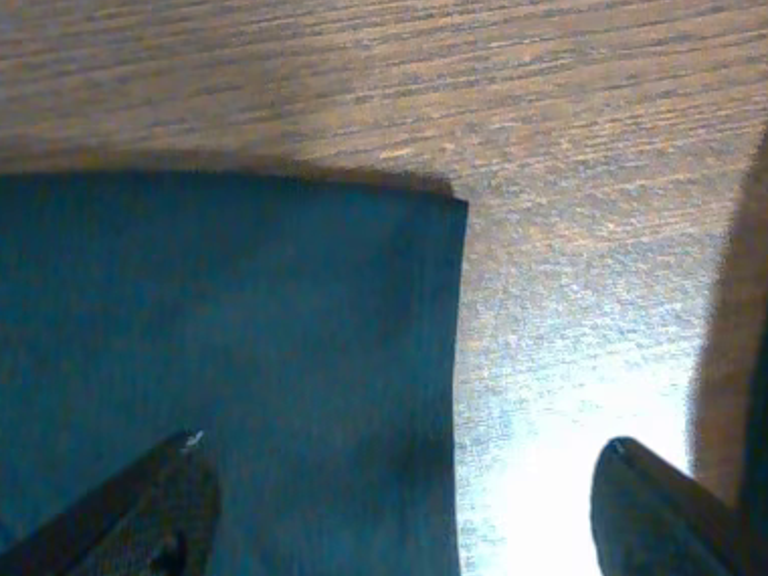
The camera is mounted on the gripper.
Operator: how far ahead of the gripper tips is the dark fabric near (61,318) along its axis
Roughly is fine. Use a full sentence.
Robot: The forward offset of the dark fabric near (61,318) from the gripper's fingertips along the gripper's pointing direction is 7 cm.
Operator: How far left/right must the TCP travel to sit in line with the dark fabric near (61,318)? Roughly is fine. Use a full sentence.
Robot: The horizontal offset in the image from the tool tip to the dark fabric near (61,318) is 9 cm to the left.
